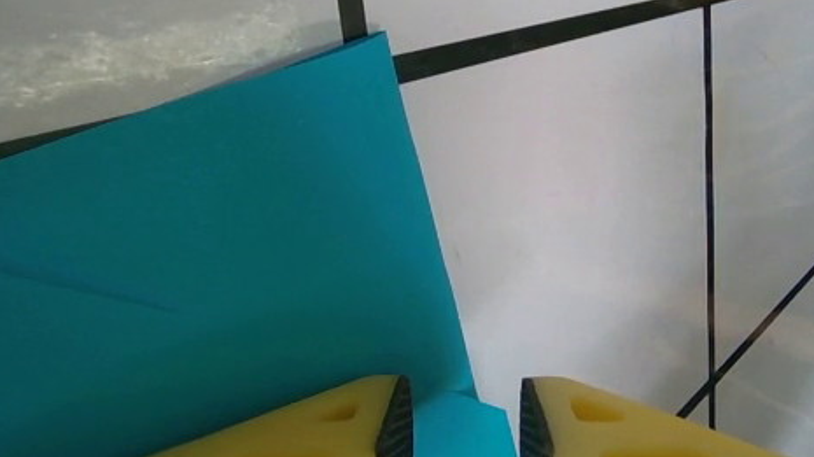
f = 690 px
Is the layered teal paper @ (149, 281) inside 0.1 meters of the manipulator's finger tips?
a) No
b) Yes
b
